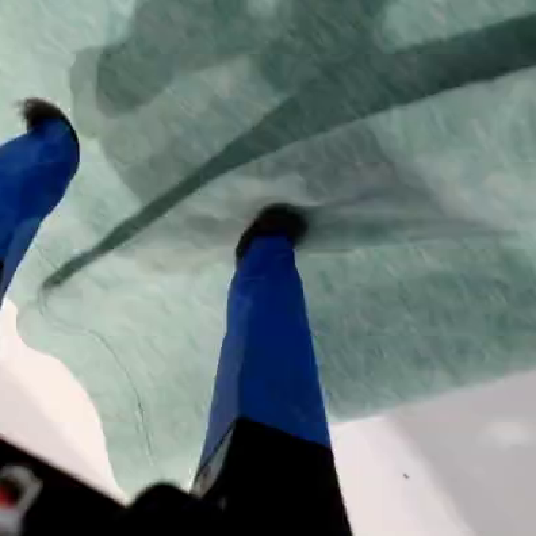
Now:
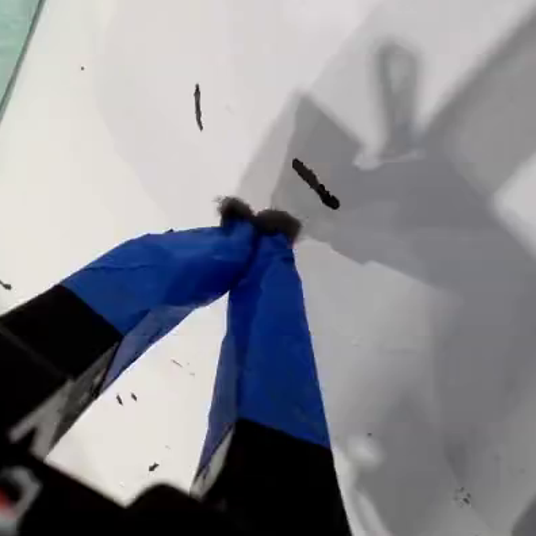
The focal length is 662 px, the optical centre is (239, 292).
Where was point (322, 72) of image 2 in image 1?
out of view
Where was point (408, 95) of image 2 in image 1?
out of view
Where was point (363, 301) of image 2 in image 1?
out of view
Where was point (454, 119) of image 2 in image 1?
out of view
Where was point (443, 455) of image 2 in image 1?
out of view
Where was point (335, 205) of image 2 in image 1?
out of view
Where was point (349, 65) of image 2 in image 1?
out of view
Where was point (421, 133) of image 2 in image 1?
out of view
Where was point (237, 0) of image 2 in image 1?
out of view
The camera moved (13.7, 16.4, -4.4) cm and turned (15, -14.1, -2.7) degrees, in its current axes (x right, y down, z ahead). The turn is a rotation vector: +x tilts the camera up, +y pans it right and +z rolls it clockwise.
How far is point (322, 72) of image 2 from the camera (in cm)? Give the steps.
Match in image 1: out of view, so can't triangulate
Depth ~ 14.2 cm
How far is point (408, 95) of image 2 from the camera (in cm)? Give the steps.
Match in image 1: out of view, so can't triangulate
Depth ~ 13.1 cm
